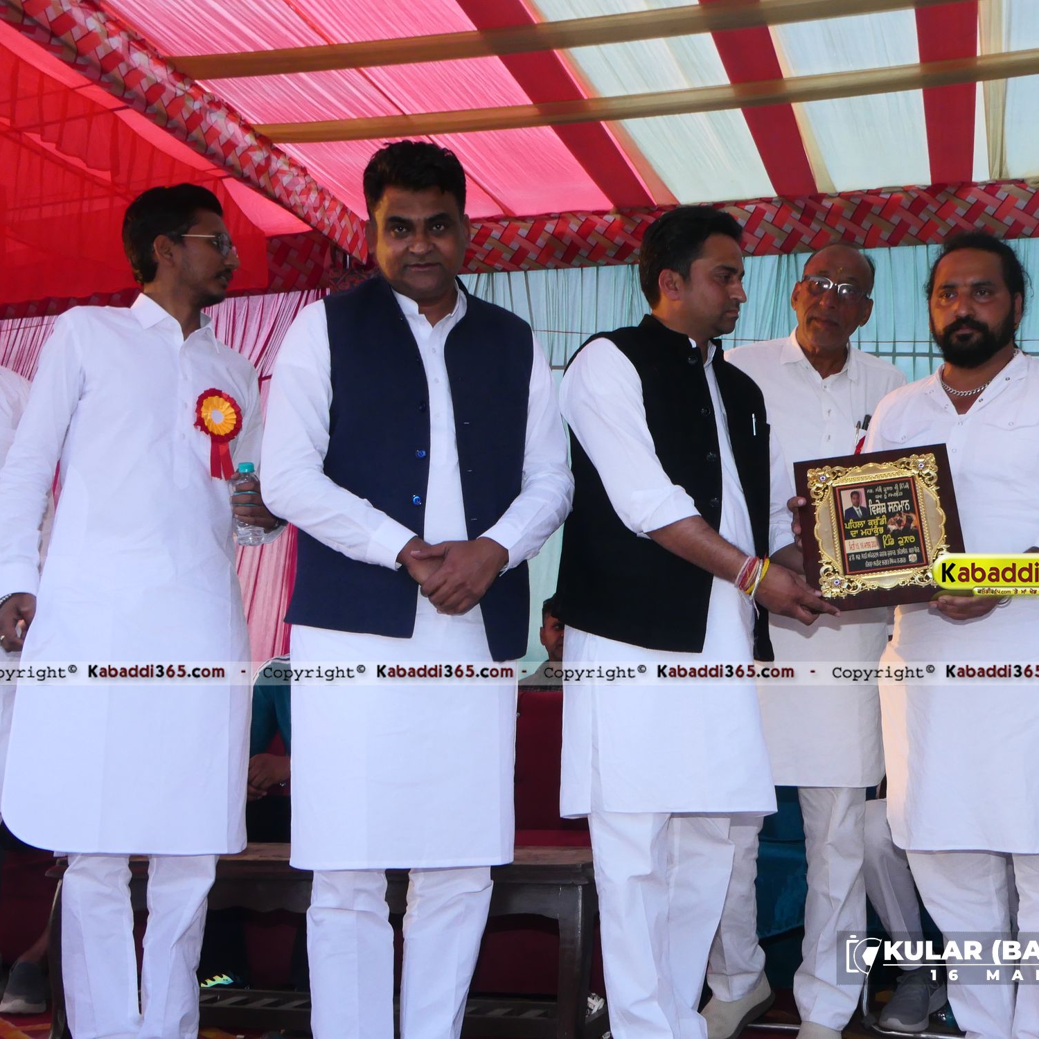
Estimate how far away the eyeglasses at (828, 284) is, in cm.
306.2
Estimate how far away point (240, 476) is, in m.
2.711
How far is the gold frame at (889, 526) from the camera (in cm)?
252.0
